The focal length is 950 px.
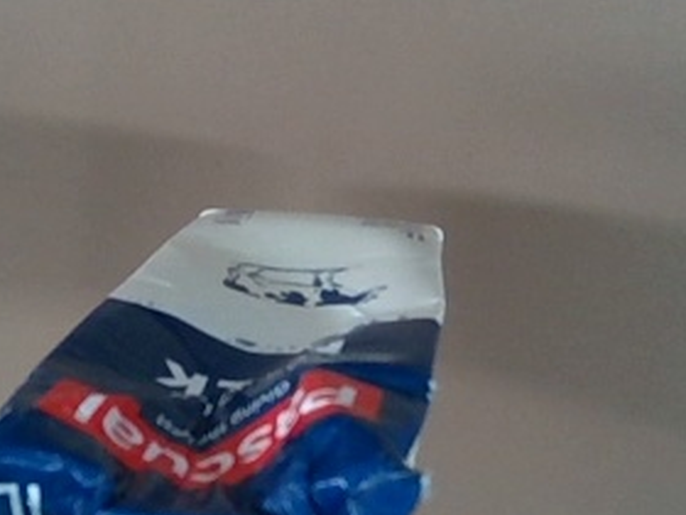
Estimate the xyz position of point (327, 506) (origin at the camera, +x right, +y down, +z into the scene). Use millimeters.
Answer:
(-2, 32, 120)

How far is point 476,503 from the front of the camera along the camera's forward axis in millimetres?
485

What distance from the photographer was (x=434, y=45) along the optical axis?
0.395m

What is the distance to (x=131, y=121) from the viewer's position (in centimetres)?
41.4

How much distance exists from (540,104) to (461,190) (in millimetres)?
49

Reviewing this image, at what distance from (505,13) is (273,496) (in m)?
0.307

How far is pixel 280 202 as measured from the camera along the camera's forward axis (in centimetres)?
42.6

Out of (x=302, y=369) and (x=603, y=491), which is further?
(x=603, y=491)

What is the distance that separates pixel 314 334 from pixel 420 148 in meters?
0.230

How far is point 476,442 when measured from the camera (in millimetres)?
471

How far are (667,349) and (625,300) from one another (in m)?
0.033

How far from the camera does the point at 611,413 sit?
460 millimetres

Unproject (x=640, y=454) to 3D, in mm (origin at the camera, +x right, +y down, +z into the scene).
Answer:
(144, 96, 468)

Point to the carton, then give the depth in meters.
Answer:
[226,410], 0.151 meters

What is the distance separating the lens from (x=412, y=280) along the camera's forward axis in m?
0.235

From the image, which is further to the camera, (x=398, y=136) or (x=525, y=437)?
(x=525, y=437)

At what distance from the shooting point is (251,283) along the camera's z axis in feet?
0.745
